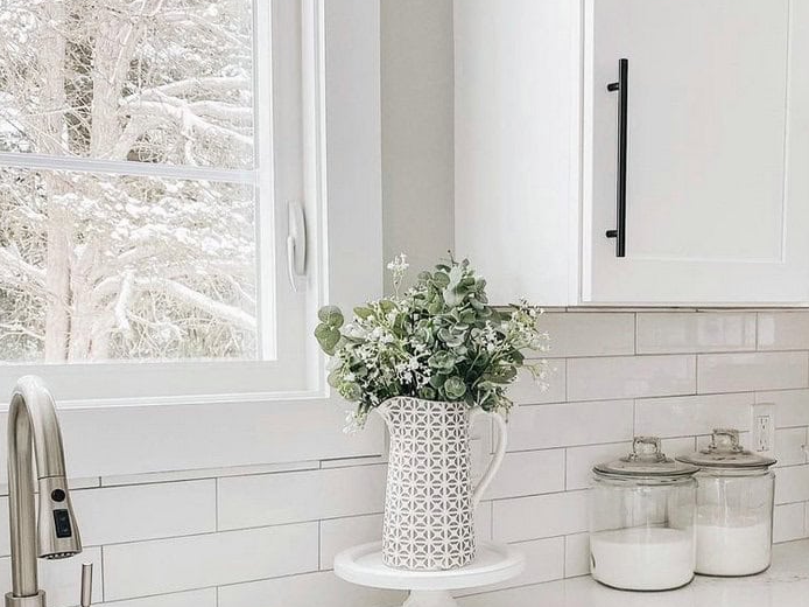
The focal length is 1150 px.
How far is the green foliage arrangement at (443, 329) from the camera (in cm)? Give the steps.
Opposite edges: (314, 336), (544, 336)
Physical size: about 30.1 cm
Apparent size = 544 - 314 = 230 px
Depth = focal length * physical size / apparent size = 1150 * 30.1 / 230 = 150.5 cm
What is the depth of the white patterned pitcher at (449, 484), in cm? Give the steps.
Opposite edges: (442, 402), (442, 571)
Physical size: about 22.4 cm
Apparent size = 571 - 402 = 169 px
Depth = focal length * physical size / apparent size = 1150 * 22.4 / 169 = 152.4 cm
